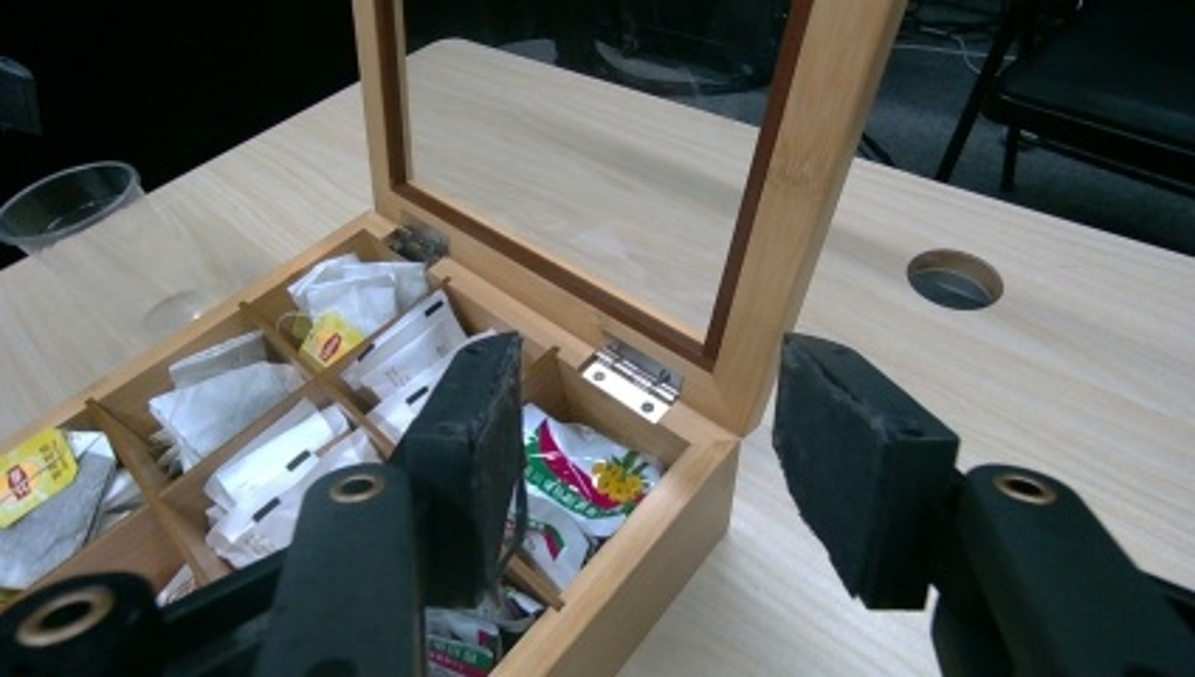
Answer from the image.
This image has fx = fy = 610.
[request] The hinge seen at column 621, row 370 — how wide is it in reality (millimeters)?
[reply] Best guess: 19 mm.
